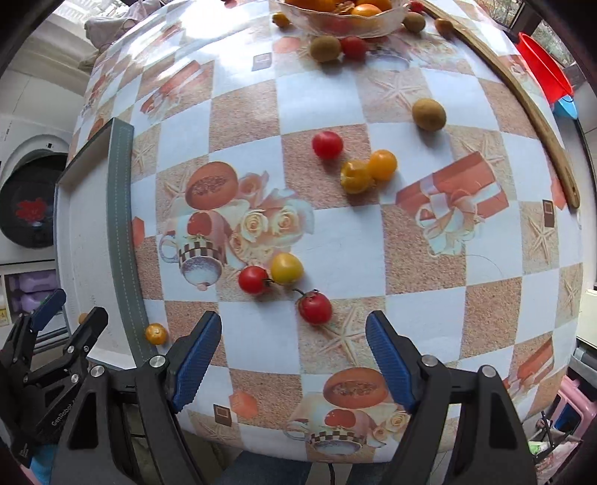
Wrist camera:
Q: For a 0.0088 m opening, is the yellow tomato at (286,268) narrow enough?
[A] No
[B] Yes
A: A
Q: From where this photo was taken, how far away is the yellow tomato at (286,268)?
[A] 0.15 m
[B] 0.09 m
[C] 0.46 m
[D] 0.26 m
A: A
Q: Let's figure out how wide the red stemmed tomato at (315,307) is.
[A] 0.02 m
[B] 0.10 m
[C] 0.20 m
[D] 0.05 m
A: A
Q: distance the red stemmed tomato at (315,307) and the brown kiwi-like fruit at (428,113)
[A] 0.10 m
[B] 0.16 m
[C] 0.06 m
[D] 0.04 m
A: B
